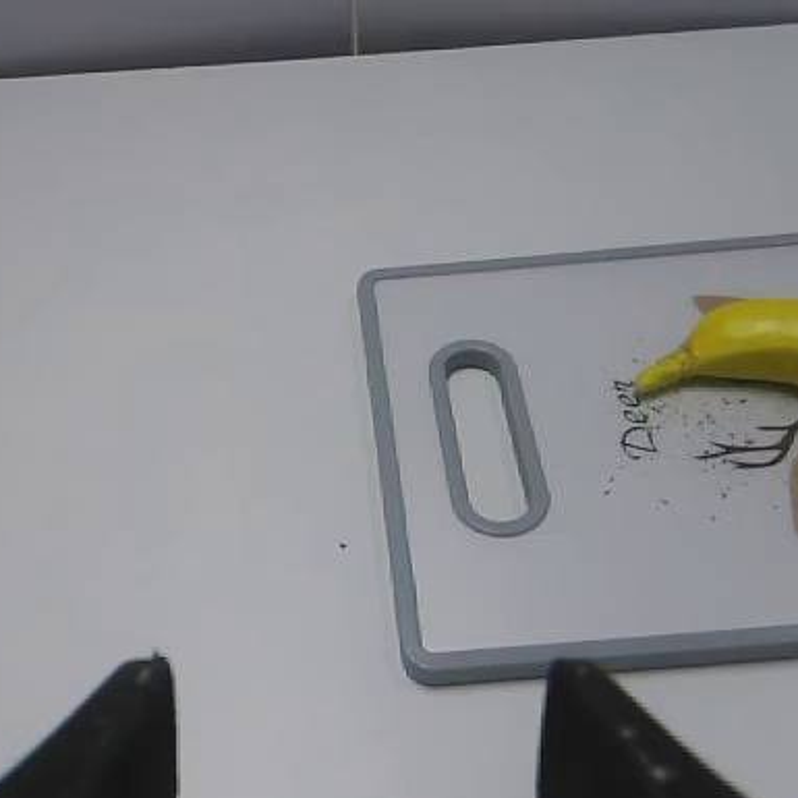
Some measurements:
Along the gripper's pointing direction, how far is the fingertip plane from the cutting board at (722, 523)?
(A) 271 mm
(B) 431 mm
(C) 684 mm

A

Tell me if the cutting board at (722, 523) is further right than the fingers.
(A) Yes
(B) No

A

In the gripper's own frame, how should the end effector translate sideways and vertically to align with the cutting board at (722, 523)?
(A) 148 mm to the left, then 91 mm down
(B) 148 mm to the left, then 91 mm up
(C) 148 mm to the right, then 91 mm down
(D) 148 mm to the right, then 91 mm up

C

